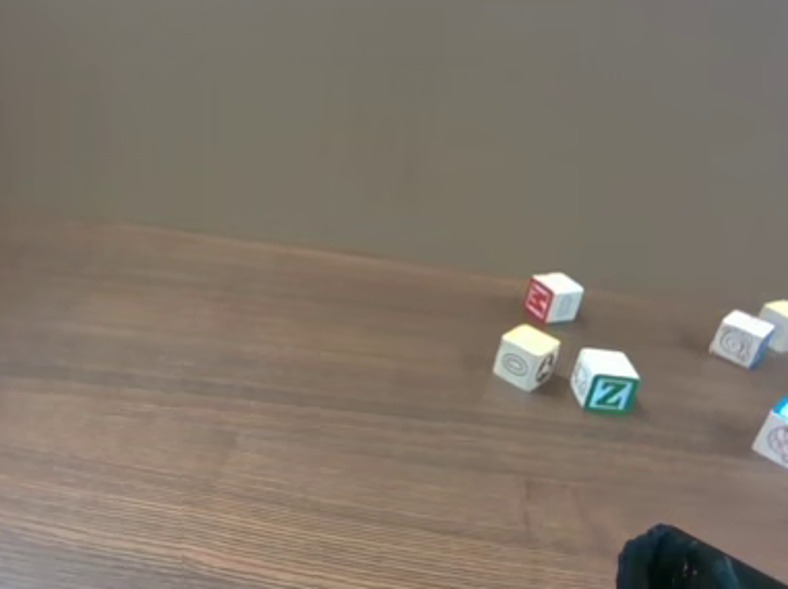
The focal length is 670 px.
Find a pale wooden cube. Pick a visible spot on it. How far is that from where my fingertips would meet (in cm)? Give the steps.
Where the fingertips would meet: pixel (308, 560), depth ≈ 9.5 cm
Pale wooden cube: pixel (528, 350), depth ≈ 44.6 cm
Ahead = object depth - fingertip depth = 44.6 - 9.5 = 35.1 cm
Right of the fingertips ≈ 14.3 cm
Down from the fingertips ≈ -1.6 cm
Straight-line distance = sqrt(ahead^2 + right^2 + down^2) = sqrt(35.1^2 + 14.3^2 + (-1.6)^2) = 37.9 cm
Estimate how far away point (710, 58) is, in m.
0.510
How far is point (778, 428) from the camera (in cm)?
40.4
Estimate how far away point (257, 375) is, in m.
0.446
